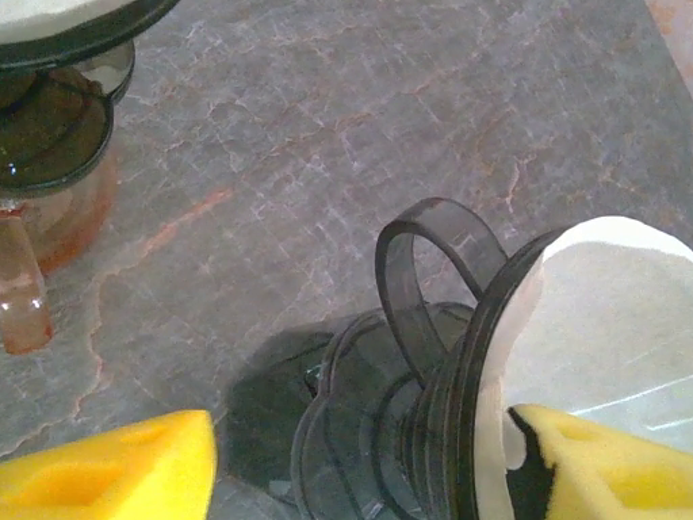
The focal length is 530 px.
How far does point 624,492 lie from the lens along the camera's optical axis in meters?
0.07

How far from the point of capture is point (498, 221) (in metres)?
0.36

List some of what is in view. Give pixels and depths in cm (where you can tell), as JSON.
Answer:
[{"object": "smoky plastic dripper", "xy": [398, 439], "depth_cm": 16.1}, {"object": "glass carafe", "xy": [6, 180]}, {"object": "desk", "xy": [398, 73], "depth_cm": 35.1}]

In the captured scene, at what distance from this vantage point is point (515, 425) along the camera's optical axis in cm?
8.8

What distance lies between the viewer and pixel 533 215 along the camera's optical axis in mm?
379

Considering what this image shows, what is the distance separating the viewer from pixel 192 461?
0.280ft

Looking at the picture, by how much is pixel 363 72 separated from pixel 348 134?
50 millimetres

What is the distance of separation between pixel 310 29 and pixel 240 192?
12.4 centimetres

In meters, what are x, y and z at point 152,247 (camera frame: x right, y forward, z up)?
(-0.090, 0.246, 0.006)

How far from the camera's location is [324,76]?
1.049 ft

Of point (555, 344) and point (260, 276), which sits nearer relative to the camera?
point (555, 344)

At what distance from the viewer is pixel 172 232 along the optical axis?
25.2cm

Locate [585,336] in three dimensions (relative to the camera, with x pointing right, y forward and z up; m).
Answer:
(0.065, 0.145, -0.021)

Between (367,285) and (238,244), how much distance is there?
2.96 inches

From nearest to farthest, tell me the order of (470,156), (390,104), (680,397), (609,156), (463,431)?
(463,431), (680,397), (390,104), (470,156), (609,156)

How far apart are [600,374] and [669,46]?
61.4 centimetres

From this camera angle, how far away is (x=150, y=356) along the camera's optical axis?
23.4 centimetres

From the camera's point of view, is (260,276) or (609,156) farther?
(609,156)
